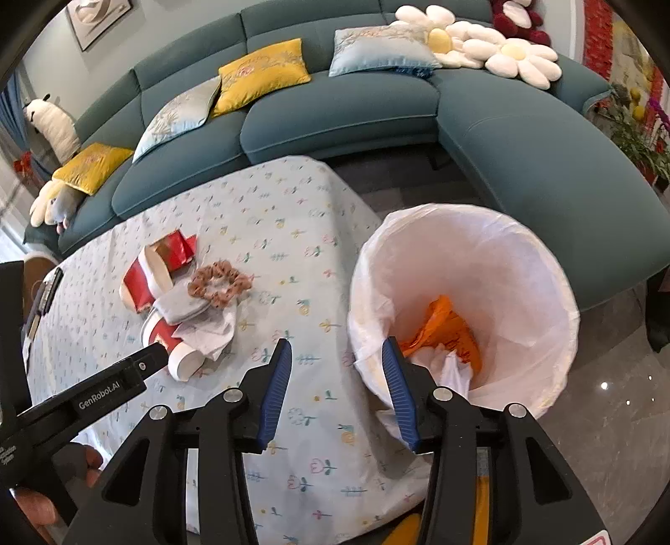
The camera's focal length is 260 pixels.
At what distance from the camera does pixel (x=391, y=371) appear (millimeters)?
Looks like 102 millimeters.

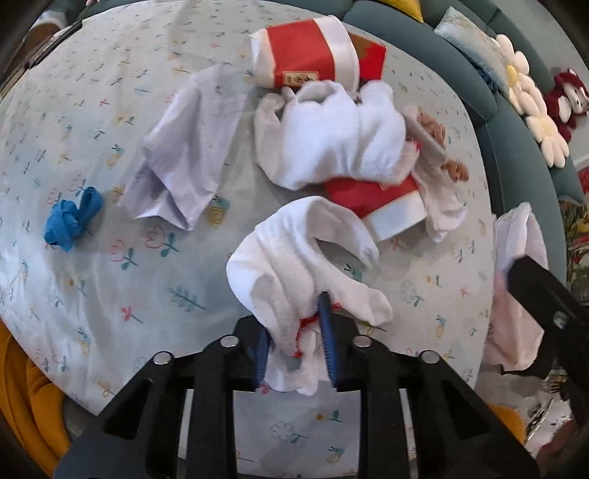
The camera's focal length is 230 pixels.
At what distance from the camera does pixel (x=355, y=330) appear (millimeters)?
Looks like 85 millimeters.

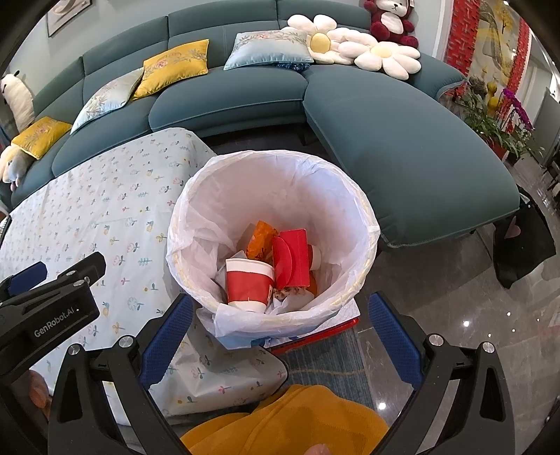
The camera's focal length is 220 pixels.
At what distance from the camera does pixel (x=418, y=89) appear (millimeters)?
Looks like 773 millimeters.

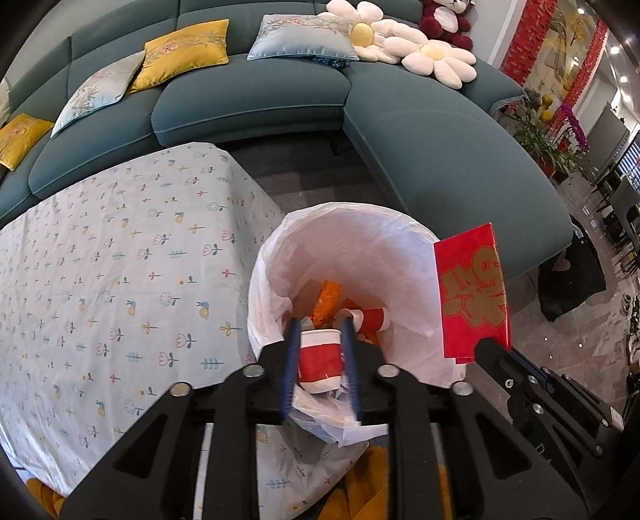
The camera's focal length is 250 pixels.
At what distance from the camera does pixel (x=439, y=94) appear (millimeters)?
Looks like 731 millimeters.

